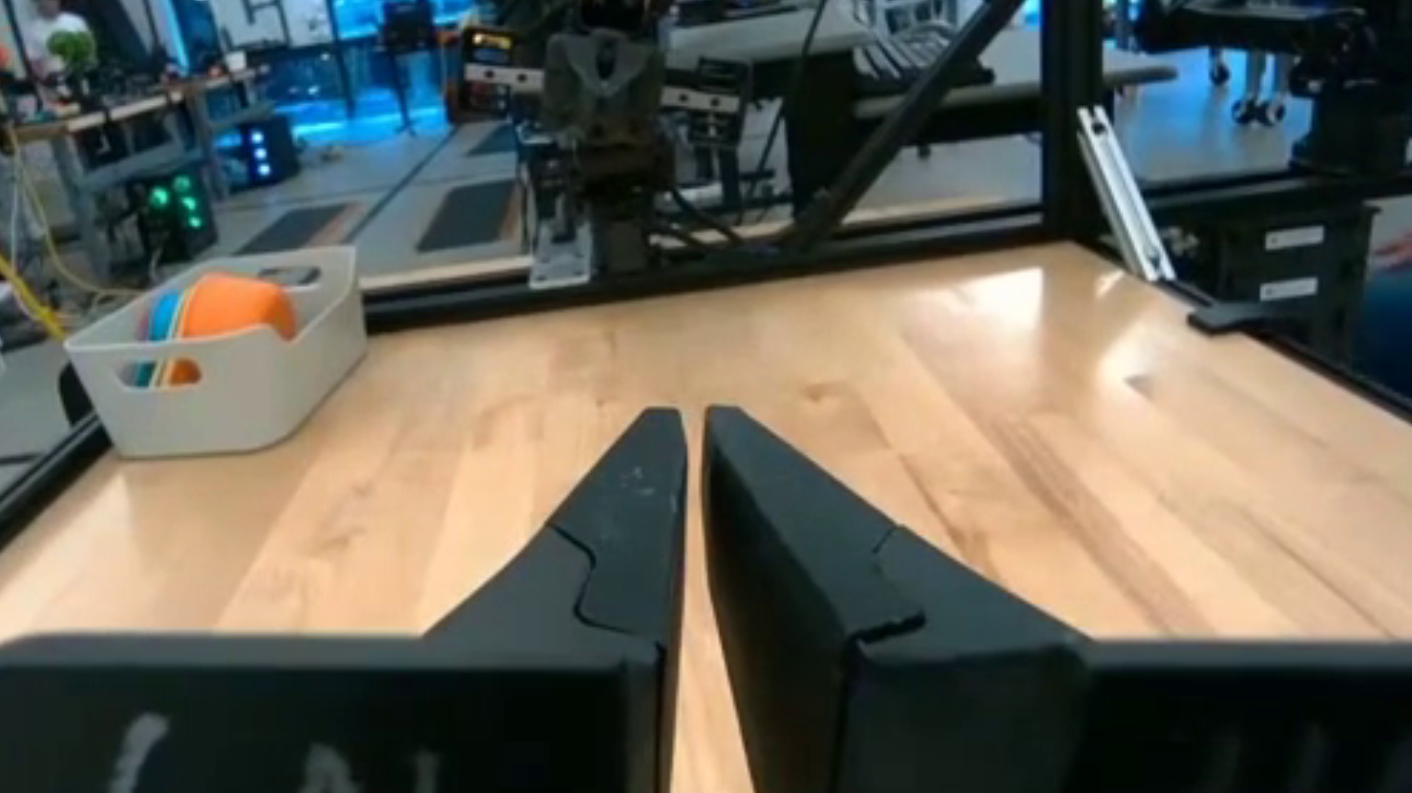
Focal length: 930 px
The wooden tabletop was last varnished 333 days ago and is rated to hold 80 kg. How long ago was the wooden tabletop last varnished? 333 days ago
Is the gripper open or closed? Almost fully closed
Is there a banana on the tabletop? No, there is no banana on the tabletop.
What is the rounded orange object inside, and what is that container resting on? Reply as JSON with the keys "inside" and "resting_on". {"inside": "light grey basket", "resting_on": "wooden tabletop"}
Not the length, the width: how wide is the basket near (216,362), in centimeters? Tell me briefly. It measures about 19.1 centimetres.
